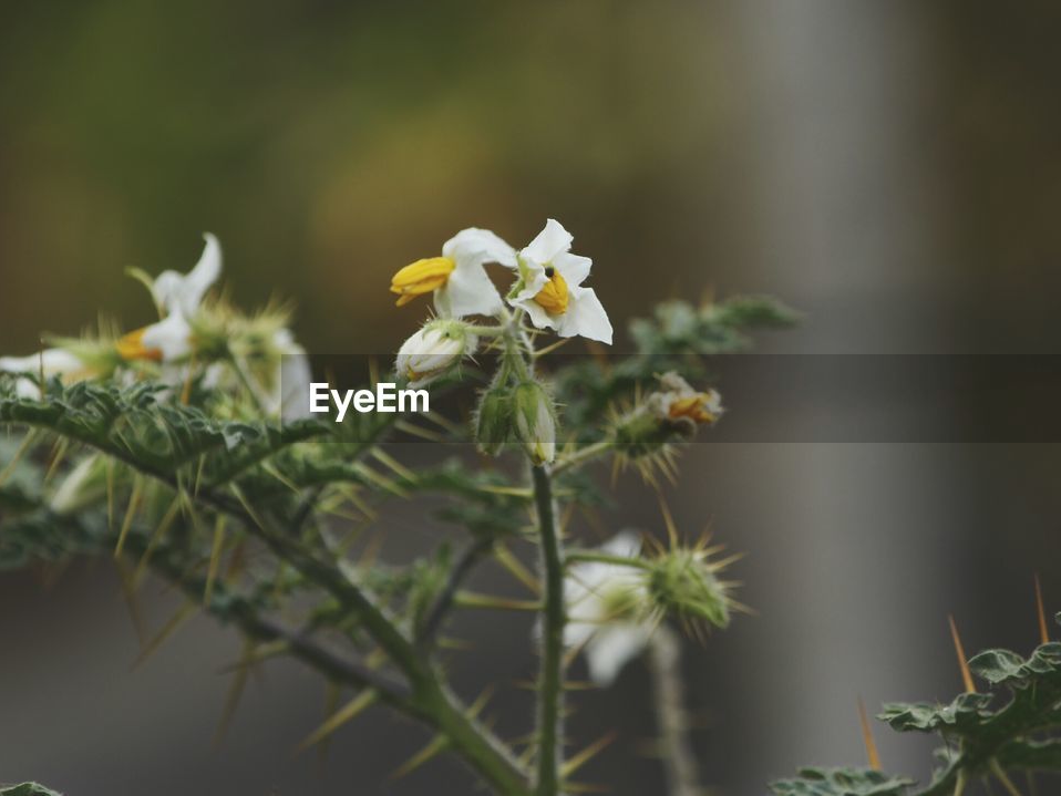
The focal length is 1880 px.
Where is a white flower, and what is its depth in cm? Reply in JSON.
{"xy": [608, 609], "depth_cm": 37.5}
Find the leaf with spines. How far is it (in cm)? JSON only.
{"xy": [662, 353], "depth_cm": 35.9}
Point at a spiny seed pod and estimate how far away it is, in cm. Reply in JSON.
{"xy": [690, 587], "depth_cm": 32.2}
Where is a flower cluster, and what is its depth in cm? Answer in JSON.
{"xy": [185, 348], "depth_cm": 34.3}
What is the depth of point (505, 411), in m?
0.29
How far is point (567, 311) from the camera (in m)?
0.30
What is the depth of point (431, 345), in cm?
29.8
